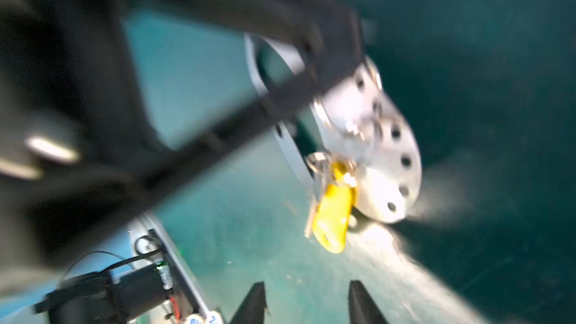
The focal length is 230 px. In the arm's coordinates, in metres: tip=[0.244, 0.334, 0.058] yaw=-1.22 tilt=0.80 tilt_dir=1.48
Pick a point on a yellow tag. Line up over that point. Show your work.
Yellow tag: at (330, 226)
Spot straight below the gripper: (354, 250)
Gap right in the image ≈ -0.001 m
Gap up in the image ≈ 0.020 m
Image right, in the arm's axes = (cos(yaw), sin(yaw)) = (cos(-1.22), sin(-1.22)) = (0.344, -0.939)
Image up, in the arm's axes = (-sin(yaw), cos(yaw)) = (0.939, 0.344)
Move = gap right × image right + gap up × image up = -0.001 × (0.344, -0.939) + 0.020 × (0.939, 0.344) = (0.018, 0.008) m
Goal = tip + move = (0.244, 0.334) + (0.018, 0.008) = (0.262, 0.342) m
Distance to move = √(0.018² + 0.008²) = 0.01970 m
Lined up to begin with (within 0.02 m)? 0.01970 < 0.02, so yes
